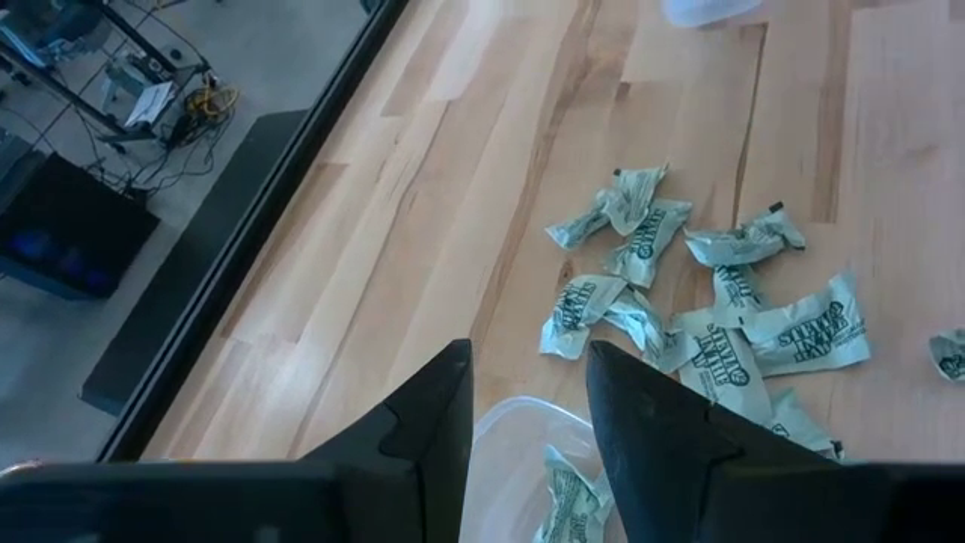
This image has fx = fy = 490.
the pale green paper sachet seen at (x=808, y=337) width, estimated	1.2 inches.
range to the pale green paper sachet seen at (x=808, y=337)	8.1 inches.
